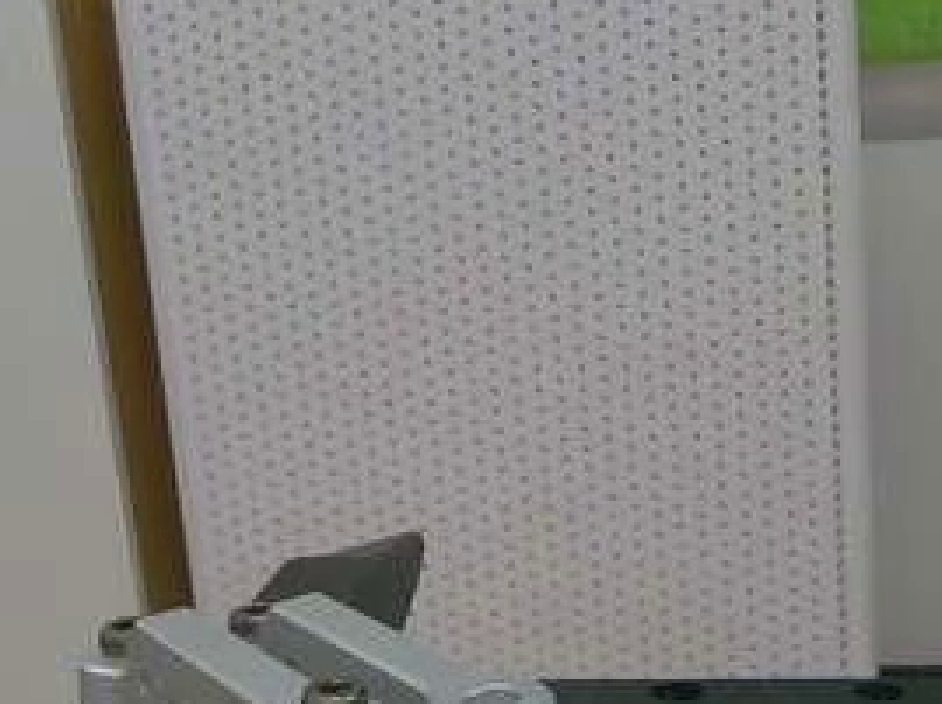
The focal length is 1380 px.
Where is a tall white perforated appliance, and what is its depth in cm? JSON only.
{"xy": [488, 57], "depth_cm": 99.1}
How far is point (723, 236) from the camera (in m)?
1.00
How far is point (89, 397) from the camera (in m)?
1.10
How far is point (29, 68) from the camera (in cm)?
105.2
